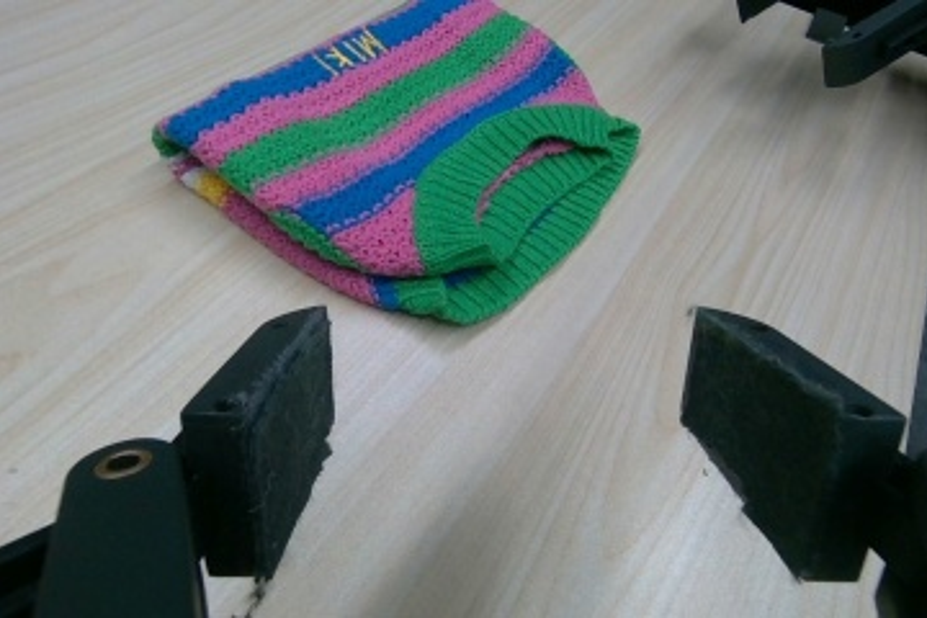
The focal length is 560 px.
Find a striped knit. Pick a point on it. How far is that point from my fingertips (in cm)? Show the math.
Where the fingertips would meet: pixel (508, 346), depth: about 11.4 cm
Striped knit: pixel (418, 155), depth: about 21.1 cm
Forward = object depth - fingertip depth = 21.1 - 11.4 = 9.7 cm
Right of the fingertips: about -2.6 cm
Down from the fingertips: about -6.5 cm
Total distance = sqrt(forward^2 + right^2 + down^2) = sqrt(9.7^2 + (-2.6)^2 + (-6.5)^2) = 12.0 cm
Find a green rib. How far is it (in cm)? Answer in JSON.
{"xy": [310, 137], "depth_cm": 19.6}
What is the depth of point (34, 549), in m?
0.06
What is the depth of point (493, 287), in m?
0.19
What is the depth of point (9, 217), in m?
0.19
